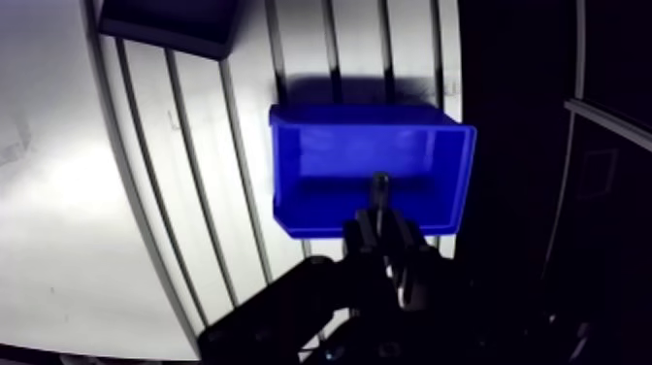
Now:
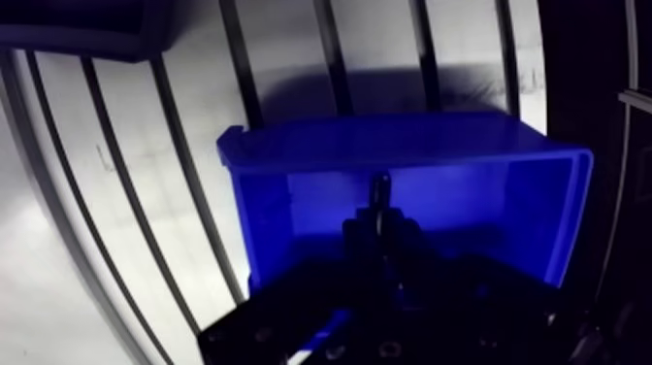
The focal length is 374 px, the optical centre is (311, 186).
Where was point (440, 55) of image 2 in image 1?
[396, 70]
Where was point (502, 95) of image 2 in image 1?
[433, 96]
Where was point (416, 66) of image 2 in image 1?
[381, 75]
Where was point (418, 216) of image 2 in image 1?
[378, 168]
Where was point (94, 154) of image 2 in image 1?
[164, 117]
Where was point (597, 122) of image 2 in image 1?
[541, 126]
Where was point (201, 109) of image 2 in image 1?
[249, 92]
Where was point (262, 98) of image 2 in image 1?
[288, 90]
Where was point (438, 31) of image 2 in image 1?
[396, 57]
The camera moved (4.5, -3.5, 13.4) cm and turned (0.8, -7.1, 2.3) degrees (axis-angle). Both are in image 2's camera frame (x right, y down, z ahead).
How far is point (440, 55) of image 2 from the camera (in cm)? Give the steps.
Same point in image 1: (396, 70)
Lens distortion: too large to triangulate
Depth ≈ 18.6 cm
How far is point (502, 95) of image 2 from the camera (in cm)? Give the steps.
Same point in image 1: (433, 96)
Lens distortion: too large to triangulate
Depth ≈ 19.1 cm
